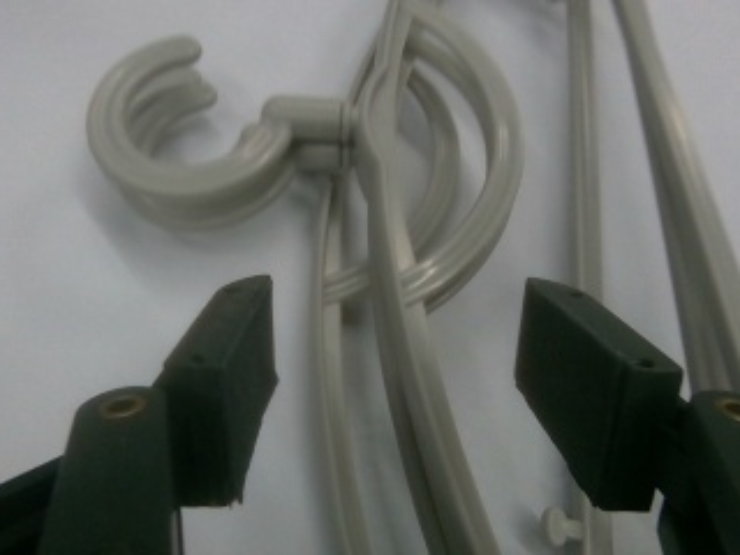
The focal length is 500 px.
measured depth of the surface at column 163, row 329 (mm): 152
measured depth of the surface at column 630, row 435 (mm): 73
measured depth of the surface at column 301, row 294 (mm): 164
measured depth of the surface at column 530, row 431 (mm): 155
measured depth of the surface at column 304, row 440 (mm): 145
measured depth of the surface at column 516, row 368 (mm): 105
